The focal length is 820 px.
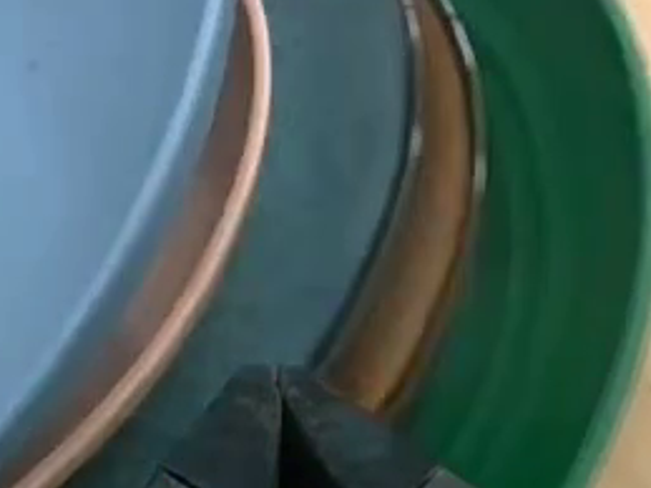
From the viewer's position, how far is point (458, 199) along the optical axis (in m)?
0.156

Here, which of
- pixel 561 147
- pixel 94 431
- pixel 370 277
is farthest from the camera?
pixel 561 147

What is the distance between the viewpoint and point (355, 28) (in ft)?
0.544

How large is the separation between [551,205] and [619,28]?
3.4cm

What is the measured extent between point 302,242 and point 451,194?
30mm

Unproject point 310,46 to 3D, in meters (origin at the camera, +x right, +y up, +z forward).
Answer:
(-0.004, 0.040, 0.168)

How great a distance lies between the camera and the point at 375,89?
0.158m

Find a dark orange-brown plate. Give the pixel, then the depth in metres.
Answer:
(426,242), 0.151 metres

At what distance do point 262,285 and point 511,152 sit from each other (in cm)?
6.2

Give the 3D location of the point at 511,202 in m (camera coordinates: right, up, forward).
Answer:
(0.036, 0.008, 0.170)

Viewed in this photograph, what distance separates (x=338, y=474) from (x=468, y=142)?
3.90 inches

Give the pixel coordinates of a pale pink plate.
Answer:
(204, 230)

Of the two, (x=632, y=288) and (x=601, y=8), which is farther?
(x=601, y=8)

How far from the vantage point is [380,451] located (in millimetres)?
79

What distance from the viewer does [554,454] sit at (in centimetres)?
13.7

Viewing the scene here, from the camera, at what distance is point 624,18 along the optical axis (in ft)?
0.527

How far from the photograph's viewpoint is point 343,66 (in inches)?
6.41

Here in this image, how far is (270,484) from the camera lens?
0.073 metres
